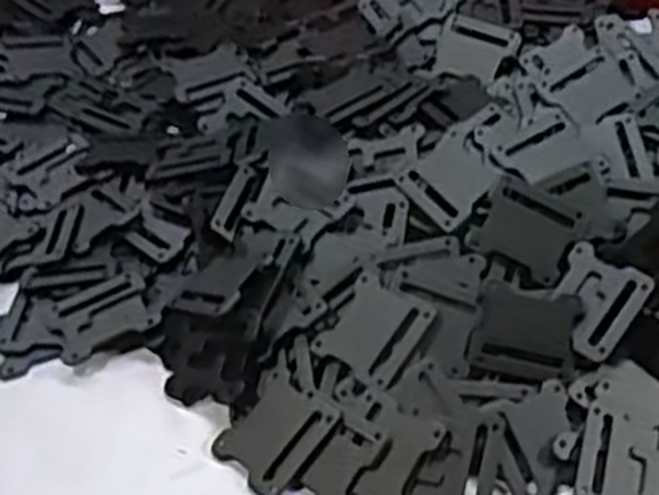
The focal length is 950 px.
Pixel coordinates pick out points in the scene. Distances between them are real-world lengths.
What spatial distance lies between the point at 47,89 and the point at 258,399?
1.051ft

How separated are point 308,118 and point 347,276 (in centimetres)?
13.0

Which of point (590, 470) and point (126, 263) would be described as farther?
point (126, 263)

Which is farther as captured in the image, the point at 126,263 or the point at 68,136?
the point at 68,136

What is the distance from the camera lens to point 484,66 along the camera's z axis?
57.6 cm

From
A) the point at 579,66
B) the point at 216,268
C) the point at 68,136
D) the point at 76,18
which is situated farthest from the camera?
the point at 76,18

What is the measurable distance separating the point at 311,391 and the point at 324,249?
8.0 cm

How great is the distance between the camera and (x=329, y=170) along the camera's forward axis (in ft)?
1.711

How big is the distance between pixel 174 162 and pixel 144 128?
0.064m

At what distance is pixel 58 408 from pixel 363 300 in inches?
6.08

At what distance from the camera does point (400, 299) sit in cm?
46.0

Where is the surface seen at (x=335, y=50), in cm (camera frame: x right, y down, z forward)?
(0.5, -12.4, 60.7)

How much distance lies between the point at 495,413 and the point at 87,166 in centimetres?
29.8

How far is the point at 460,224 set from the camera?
0.479 metres

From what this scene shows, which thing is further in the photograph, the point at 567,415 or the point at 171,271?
the point at 171,271

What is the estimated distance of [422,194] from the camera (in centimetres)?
49.7

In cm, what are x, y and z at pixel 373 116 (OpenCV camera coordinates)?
(2.5, -7.5, 55.0)

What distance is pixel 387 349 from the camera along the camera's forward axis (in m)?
0.447

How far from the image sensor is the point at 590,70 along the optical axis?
54.8 cm

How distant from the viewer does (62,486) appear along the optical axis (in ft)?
1.429

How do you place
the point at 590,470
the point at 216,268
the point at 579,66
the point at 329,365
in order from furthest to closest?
the point at 579,66
the point at 216,268
the point at 329,365
the point at 590,470

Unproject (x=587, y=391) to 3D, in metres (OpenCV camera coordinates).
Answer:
(0.120, 0.067, 0.433)

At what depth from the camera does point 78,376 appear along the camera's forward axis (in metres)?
0.481
